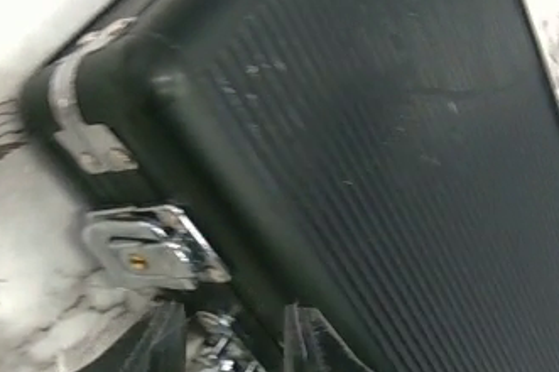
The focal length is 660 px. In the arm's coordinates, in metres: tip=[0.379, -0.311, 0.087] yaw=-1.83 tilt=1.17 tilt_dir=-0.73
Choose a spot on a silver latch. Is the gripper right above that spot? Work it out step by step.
Silver latch: pixel (149, 247)
Where the gripper would land: (65, 315)
Offset right in the picture ≈ 0.002 m
Offset up in the picture ≈ 0.019 m
Picture right, in the arm's axes = (cos(yaw), sin(yaw)) = (cos(-1.83), sin(-1.83)) = (-0.256, -0.967)
Picture up, in the arm's axes = (-sin(yaw), cos(yaw)) = (0.967, -0.256)
Move = offset right × picture right + offset up × picture up = 0.002 × (-0.256, -0.967) + 0.019 × (0.967, -0.256) = (0.018, -0.007) m
Goal = tip + move = (0.379, -0.311) + (0.018, -0.007) = (0.397, -0.318) m
Length of the move = √(0.018² + (-0.007)²) = 0.019 m
Lined up (within 0.02 m)? 0.019 < 0.02, so yes
